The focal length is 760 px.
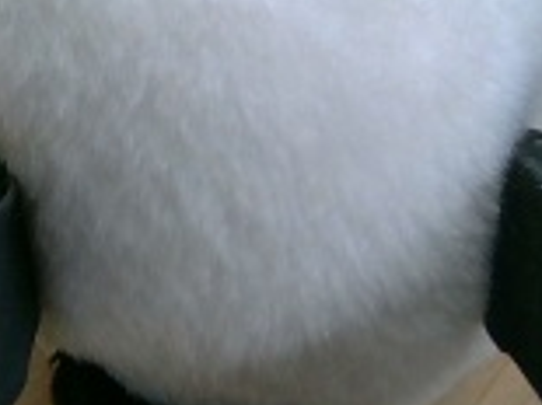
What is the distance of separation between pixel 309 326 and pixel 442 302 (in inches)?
0.69

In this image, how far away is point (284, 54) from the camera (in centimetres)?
9.0

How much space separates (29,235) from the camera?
8.7 centimetres

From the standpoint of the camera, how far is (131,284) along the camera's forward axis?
0.323 feet

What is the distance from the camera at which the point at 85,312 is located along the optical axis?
0.089 metres

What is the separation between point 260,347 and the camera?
101mm

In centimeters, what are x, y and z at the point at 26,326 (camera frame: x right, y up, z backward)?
(-2.9, -1.5, -8.7)

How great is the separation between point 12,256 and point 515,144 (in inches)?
2.38

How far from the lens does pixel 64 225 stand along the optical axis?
0.276 feet

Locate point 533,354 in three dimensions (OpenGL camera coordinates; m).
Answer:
(0.028, -0.017, -0.088)

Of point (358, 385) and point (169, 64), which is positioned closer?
point (169, 64)

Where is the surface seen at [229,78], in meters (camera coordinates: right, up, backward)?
(-0.005, 0.015, -0.089)

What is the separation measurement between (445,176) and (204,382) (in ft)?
0.129

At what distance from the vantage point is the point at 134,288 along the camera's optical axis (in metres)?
0.099

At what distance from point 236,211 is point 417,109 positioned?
2.6 centimetres

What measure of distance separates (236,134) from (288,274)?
20 millimetres

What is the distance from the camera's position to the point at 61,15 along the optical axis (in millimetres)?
88

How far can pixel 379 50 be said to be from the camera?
0.094 metres

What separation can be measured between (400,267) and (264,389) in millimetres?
25
